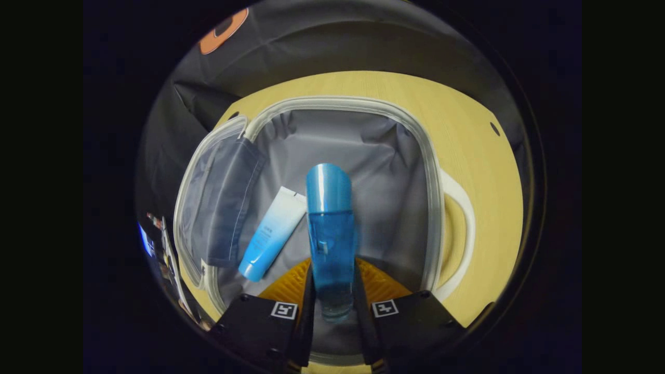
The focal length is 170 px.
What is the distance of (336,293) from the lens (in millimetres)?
113

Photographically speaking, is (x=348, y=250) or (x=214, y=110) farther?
(x=214, y=110)

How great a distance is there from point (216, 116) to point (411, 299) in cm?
65.1

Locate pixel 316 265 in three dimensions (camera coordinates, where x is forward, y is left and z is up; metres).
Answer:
(0.112, 0.009, -0.049)

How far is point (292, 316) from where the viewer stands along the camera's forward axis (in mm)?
65

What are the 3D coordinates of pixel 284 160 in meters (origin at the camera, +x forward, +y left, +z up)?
(0.220, 0.061, 0.066)

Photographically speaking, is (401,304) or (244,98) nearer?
(401,304)

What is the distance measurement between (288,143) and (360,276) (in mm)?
210

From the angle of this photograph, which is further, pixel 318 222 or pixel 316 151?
pixel 316 151

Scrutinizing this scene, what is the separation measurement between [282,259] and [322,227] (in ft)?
0.341

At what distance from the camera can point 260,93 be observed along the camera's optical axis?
352 millimetres

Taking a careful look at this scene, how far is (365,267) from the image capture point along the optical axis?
12.2cm

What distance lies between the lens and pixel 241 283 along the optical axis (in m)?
0.180

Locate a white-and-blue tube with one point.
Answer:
(271, 234)

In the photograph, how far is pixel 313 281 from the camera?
113 millimetres

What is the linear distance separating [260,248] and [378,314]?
0.487ft

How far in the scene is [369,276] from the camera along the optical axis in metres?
0.109

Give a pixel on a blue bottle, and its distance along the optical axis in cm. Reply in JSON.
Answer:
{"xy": [330, 223], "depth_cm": 10.9}

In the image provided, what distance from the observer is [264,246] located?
0.174 meters
